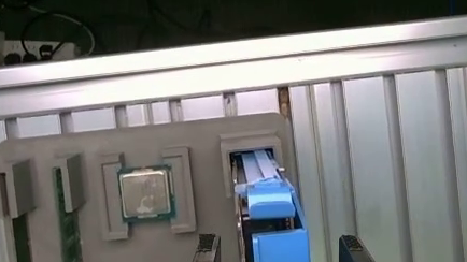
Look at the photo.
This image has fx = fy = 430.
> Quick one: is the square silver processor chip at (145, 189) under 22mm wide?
no
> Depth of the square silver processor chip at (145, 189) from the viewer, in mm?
290mm
